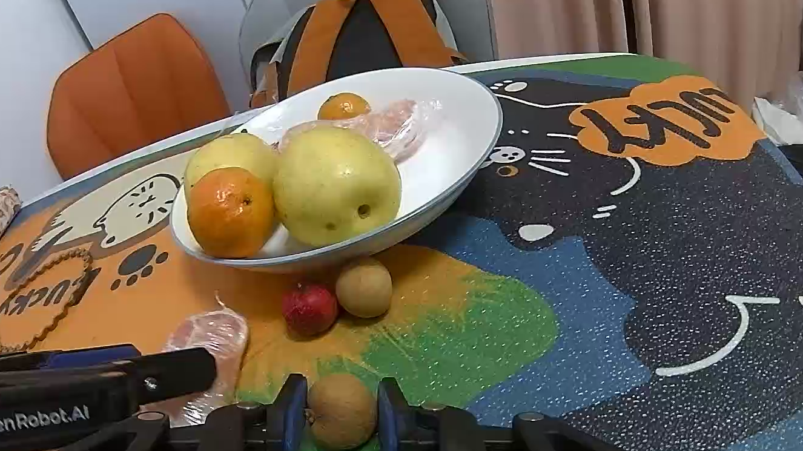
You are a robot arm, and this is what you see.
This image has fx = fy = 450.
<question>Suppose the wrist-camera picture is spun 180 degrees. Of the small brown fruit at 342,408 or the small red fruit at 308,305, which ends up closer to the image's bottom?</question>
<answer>the small red fruit</answer>
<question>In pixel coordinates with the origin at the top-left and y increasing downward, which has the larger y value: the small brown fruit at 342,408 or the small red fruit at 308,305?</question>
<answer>the small brown fruit</answer>
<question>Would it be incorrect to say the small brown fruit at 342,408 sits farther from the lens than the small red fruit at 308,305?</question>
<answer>yes</answer>
